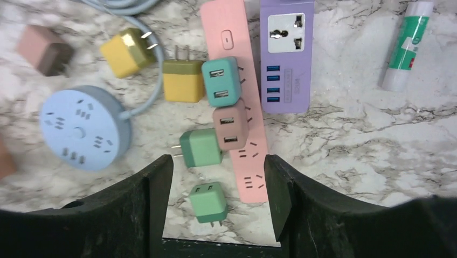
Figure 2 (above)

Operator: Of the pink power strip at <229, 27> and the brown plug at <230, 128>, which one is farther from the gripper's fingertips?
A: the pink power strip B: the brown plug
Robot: A: the pink power strip
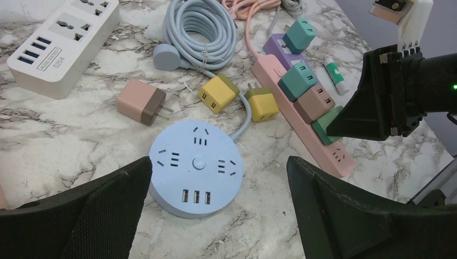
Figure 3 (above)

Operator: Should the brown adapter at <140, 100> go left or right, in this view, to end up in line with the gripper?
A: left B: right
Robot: B: right
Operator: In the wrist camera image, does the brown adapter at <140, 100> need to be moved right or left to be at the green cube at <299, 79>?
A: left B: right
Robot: B: right
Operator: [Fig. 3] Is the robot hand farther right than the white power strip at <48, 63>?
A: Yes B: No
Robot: A: Yes
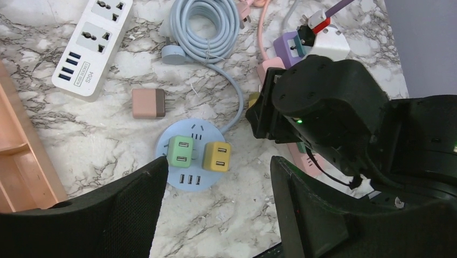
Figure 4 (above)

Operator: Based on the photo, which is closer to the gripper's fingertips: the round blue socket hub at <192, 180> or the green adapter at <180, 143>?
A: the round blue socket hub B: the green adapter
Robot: B: the green adapter
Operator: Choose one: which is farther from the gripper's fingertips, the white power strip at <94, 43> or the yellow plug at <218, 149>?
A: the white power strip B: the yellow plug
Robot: A: the white power strip
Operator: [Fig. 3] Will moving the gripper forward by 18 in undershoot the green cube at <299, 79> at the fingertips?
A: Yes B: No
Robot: B: No
